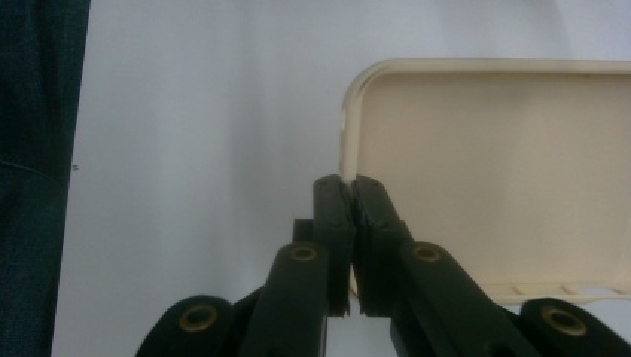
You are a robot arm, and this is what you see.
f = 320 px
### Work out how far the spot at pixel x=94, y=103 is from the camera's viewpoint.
Roughly 17.9 centimeters

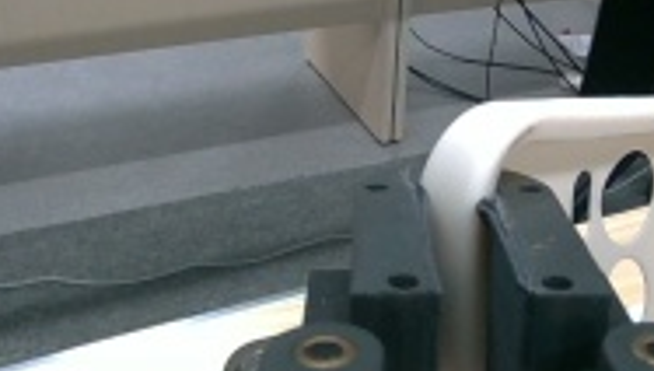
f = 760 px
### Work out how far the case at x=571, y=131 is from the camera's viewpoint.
Roughly 11.7 centimeters

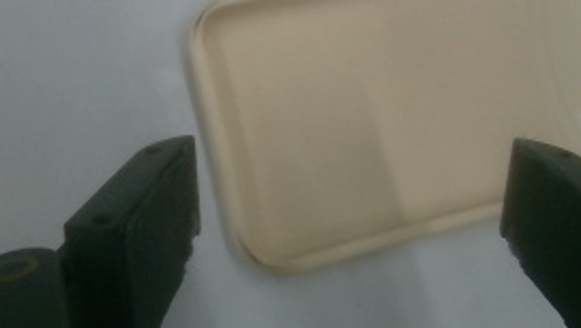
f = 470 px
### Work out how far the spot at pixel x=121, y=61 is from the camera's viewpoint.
Roughly 13.7 centimeters

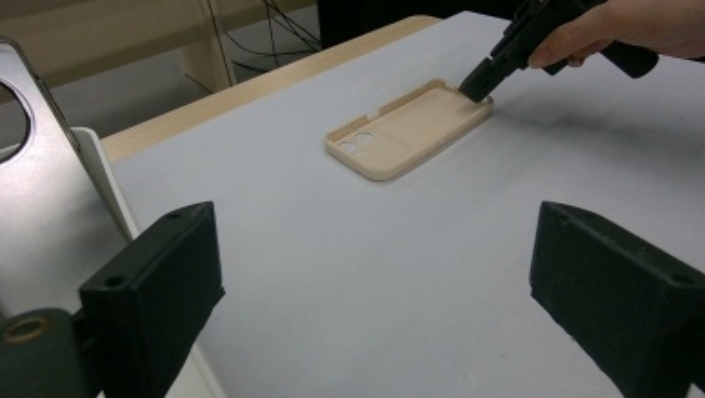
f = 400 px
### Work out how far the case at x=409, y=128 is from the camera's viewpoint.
Roughly 38.7 centimeters

